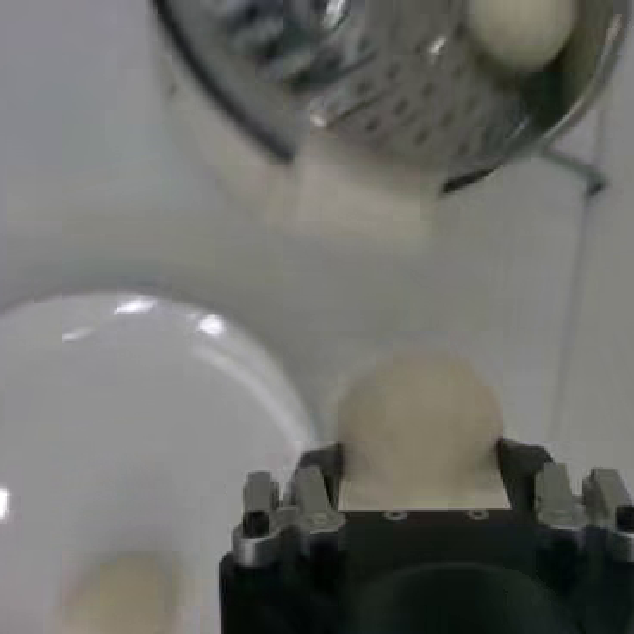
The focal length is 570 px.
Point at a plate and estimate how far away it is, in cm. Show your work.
Location: (69, 443)
Endpoints: (80, 297), (80, 576)
Apparent span = 576 - 297 = 279 px
Physical span ≈ 20.8 cm
Depth = focal length × physical span / apparent span = 570 × 20.8 / 279 = 42.5 cm
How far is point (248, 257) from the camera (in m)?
0.475
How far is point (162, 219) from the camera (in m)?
0.449
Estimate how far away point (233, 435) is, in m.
0.462
